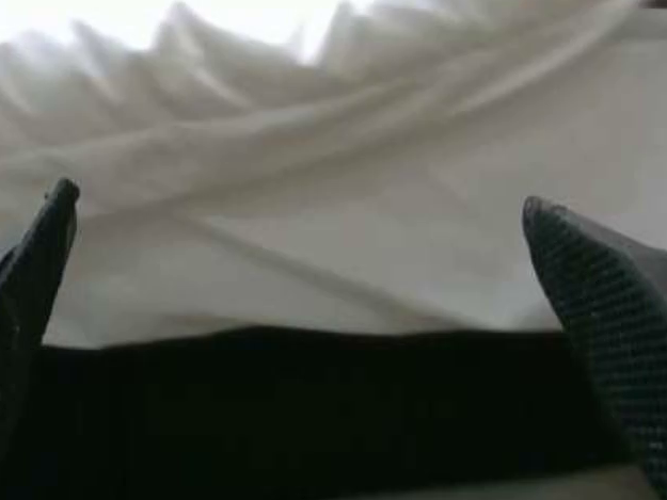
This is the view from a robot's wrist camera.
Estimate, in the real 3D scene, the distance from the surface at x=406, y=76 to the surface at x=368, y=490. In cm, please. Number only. 25.7
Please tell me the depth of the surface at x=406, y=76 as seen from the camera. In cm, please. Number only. 34.4
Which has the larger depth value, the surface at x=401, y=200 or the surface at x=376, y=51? surface at x=401, y=200
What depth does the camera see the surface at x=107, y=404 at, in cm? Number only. 34.8
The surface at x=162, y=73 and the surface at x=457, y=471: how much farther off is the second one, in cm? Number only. 21.2
